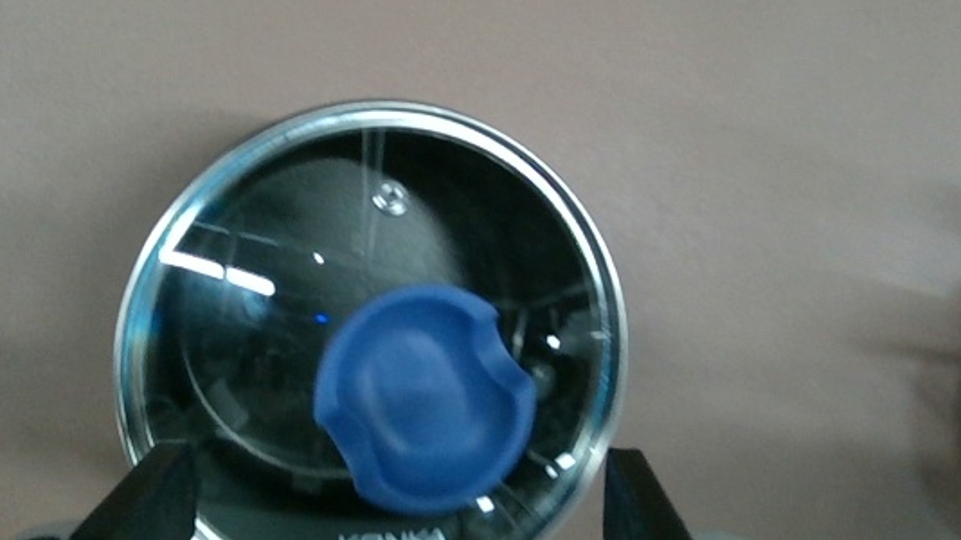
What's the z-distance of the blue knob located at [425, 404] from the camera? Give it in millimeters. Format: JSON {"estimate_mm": 194}
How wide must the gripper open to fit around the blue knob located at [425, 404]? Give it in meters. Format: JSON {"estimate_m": 0.053}
